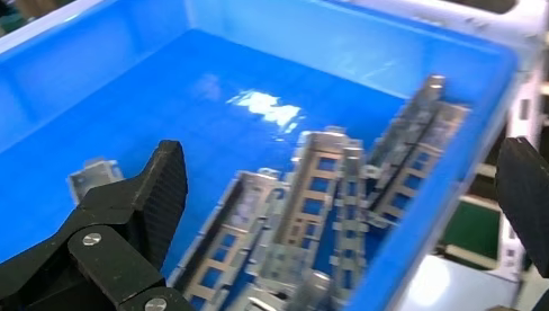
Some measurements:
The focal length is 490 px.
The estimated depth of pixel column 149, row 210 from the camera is 126 millimeters.
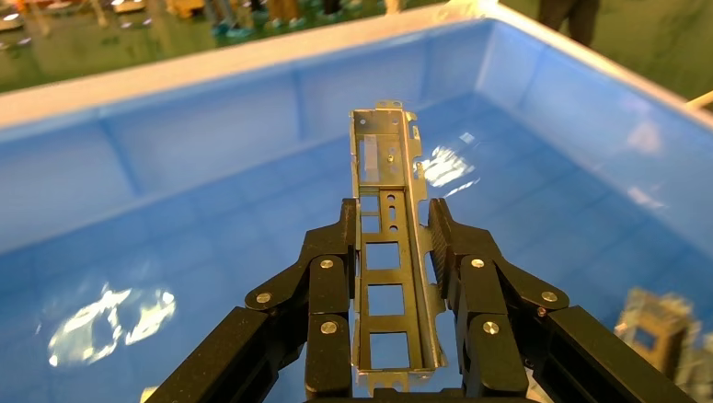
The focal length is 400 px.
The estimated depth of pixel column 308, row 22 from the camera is 3430 millimeters.
